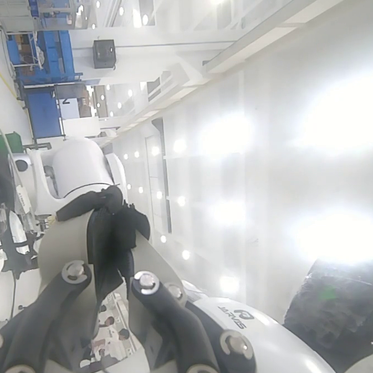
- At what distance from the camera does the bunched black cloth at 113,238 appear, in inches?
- 5.1in.
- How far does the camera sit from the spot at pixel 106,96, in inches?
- 250.4in.
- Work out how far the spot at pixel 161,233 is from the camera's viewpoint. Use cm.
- 648.6cm.
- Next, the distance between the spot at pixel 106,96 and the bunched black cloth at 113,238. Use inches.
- 274.0in.
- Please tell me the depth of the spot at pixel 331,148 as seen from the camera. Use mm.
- 2807mm.
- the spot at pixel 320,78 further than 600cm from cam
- Nope.
